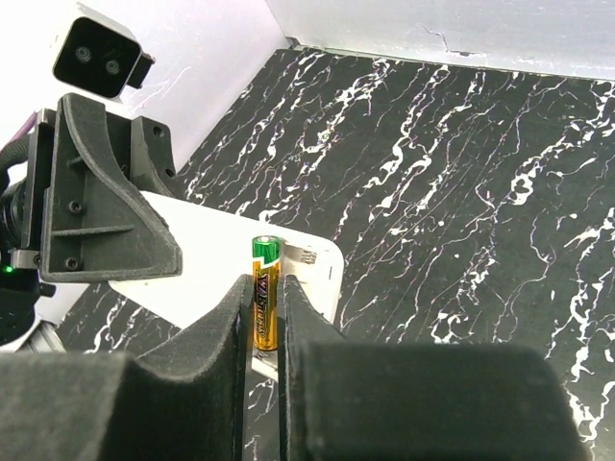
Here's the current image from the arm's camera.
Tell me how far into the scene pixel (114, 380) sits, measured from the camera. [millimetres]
Around 34 millimetres.

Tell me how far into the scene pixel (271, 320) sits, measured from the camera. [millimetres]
Around 143 millimetres.

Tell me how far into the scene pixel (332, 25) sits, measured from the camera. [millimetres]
Around 773 millimetres.

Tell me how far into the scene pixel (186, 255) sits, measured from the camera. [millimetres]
Around 178 millimetres.

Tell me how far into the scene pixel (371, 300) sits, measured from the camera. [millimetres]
Around 502 millimetres.

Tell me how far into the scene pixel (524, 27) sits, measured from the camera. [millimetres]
Around 559 millimetres.

